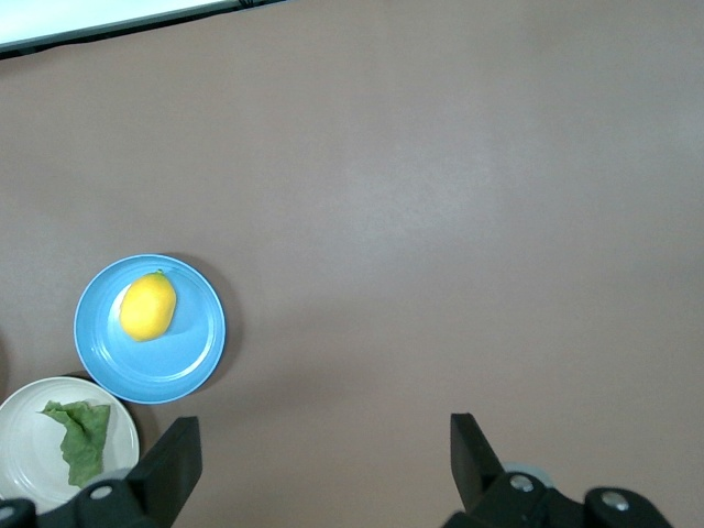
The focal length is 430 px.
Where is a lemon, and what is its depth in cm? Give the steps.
Pixel: (149, 307)
Endpoints: (134, 281), (161, 334)
Apparent size = √((161 - 134)² + (334 - 281)²) = 59 px
True size ≈ 7.4 cm
Distance = focal length × true size / apparent size = 430 × 7.4 / 59 = 53.9 cm
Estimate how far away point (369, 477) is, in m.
0.591
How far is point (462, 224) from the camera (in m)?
0.584
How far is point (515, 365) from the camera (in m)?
0.589
